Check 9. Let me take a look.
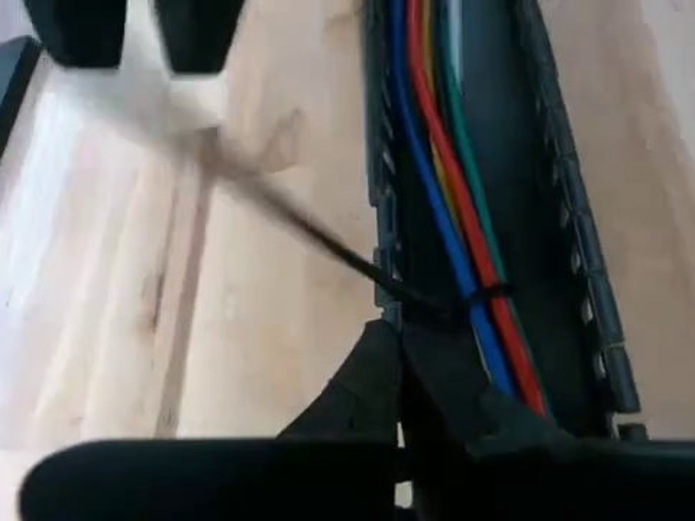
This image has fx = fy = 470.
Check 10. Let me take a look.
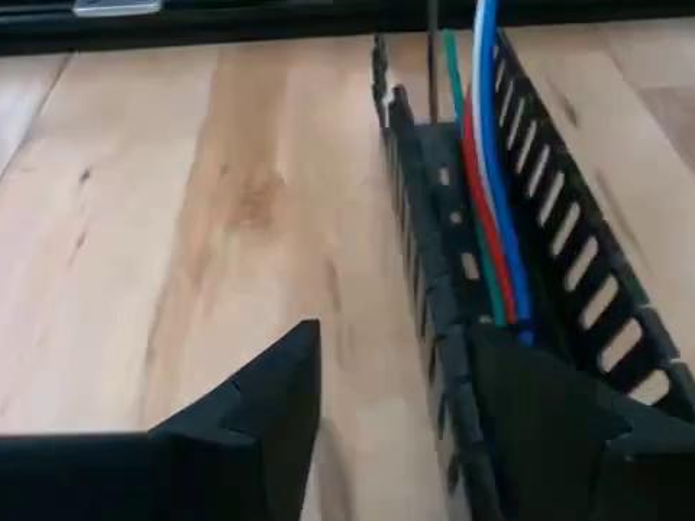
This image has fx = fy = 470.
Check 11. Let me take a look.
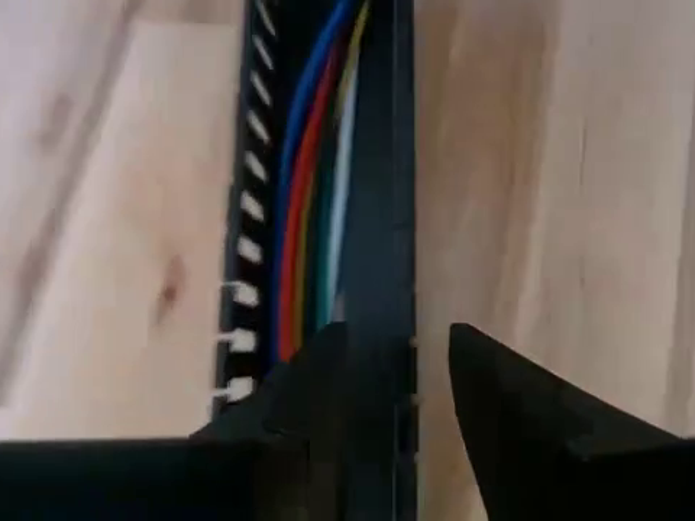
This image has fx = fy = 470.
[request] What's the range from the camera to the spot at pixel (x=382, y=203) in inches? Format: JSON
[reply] {"result_in": 6.5}
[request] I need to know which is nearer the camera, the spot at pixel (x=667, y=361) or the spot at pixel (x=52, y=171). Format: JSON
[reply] {"result": "spot at pixel (x=667, y=361)"}
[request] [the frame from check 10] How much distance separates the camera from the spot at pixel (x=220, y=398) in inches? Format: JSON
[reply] {"result_in": 2.7}
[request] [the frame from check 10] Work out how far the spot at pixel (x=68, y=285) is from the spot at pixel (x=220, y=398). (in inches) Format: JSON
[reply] {"result_in": 7.8}
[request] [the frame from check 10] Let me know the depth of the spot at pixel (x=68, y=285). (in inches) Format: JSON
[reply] {"result_in": 9.0}
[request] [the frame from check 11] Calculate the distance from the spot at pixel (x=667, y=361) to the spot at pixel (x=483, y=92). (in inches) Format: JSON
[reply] {"result_in": 4.6}
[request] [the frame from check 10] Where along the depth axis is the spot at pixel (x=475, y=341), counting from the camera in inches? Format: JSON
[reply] {"result_in": 4.1}
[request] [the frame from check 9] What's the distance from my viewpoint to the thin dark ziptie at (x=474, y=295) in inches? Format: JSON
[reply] {"result_in": 5.0}
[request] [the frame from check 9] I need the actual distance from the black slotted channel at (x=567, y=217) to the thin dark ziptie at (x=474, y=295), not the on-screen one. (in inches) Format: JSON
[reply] {"result_in": 1.5}
